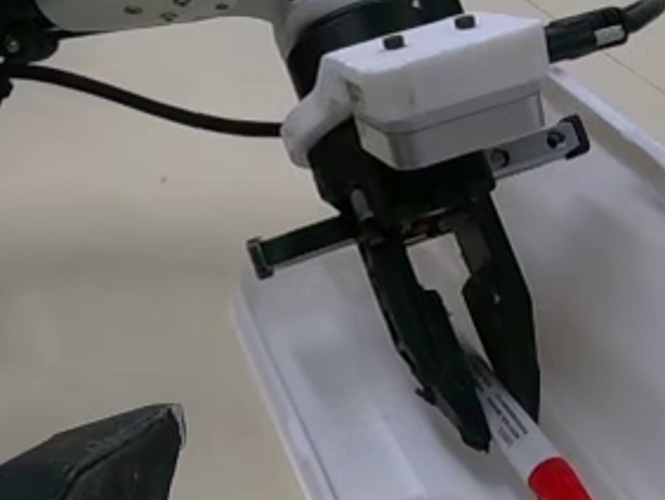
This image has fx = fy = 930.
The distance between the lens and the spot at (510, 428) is 278 millimeters.
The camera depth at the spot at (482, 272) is 290 millimeters.
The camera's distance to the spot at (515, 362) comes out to 289 millimeters.
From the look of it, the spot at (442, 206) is 278 millimeters from the camera.
